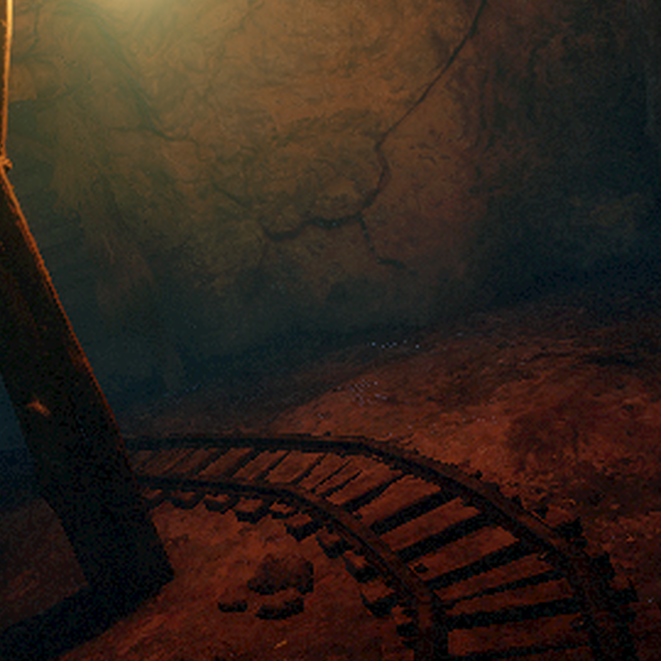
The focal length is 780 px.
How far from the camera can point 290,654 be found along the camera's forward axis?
3.94 m

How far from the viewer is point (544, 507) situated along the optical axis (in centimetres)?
443

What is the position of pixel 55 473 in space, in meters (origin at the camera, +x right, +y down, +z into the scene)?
(-1.71, 0.90, 4.61)

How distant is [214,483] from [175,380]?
12.3 feet

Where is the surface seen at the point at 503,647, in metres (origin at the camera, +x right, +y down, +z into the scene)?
(0.72, 1.39, 3.56)

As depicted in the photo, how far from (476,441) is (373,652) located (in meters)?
1.95

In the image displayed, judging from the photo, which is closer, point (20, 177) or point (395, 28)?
point (395, 28)

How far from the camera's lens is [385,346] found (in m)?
8.63

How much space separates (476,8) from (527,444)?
4743mm

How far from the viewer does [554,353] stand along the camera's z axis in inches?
260

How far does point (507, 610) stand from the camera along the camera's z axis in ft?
12.5

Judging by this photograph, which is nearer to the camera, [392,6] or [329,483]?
[329,483]

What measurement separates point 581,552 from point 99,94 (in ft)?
23.8

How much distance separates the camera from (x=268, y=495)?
5639 millimetres

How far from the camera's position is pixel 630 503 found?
15.4 ft

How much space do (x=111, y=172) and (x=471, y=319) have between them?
13.9 feet

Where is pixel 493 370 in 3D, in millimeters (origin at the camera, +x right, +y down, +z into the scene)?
(1267, 353, 6824)

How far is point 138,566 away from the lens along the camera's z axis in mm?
4892

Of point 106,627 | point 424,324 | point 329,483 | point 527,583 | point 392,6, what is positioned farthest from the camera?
point 424,324

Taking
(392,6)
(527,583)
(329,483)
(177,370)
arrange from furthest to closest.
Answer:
(177,370) → (392,6) → (329,483) → (527,583)

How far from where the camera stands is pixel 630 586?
3.77 m

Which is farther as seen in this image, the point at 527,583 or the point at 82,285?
the point at 82,285

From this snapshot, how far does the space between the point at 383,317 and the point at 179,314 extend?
8.97 feet
